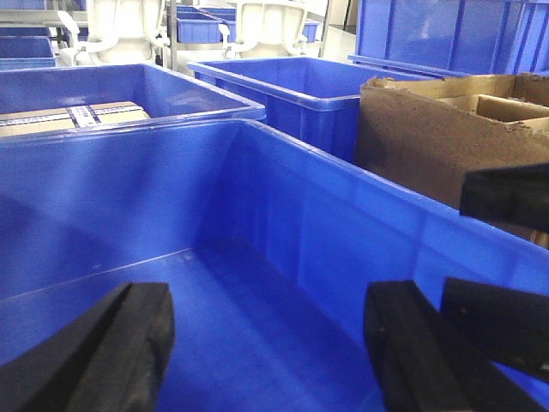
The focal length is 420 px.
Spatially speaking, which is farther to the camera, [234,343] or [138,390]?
[234,343]

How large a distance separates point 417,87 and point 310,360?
1.504 ft

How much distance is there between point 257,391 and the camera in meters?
0.331

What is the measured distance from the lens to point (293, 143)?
1.363 feet

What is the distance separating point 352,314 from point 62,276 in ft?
0.960

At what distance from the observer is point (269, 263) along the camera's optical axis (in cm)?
47.5

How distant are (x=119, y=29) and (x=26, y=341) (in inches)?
70.95

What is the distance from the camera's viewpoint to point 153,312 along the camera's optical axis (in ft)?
0.315

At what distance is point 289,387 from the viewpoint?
0.335m

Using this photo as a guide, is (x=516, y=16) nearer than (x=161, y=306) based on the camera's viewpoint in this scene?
No

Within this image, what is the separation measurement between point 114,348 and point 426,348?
6.0 cm

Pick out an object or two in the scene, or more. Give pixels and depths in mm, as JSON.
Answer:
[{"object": "brown cardboard box", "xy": [420, 138], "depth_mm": 515}, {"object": "saturated blue bin", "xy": [283, 215], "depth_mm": 441}]

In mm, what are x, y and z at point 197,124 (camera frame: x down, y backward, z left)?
(-68, -462, 72)

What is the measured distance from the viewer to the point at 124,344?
0.283ft

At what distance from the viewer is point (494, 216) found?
7.03 inches

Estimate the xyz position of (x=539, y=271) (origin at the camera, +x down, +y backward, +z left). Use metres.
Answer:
(0.047, -0.235, -0.153)

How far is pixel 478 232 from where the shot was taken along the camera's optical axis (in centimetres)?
26.3

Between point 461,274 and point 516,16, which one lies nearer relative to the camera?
point 461,274
